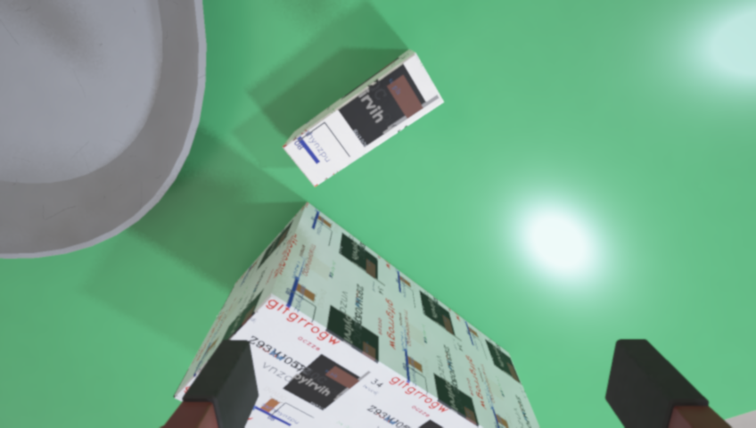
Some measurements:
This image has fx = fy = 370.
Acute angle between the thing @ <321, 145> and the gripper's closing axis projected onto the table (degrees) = 31
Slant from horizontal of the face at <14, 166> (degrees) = 0
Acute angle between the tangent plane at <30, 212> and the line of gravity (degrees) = 48
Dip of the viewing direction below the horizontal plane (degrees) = 63
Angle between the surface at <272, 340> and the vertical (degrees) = 90
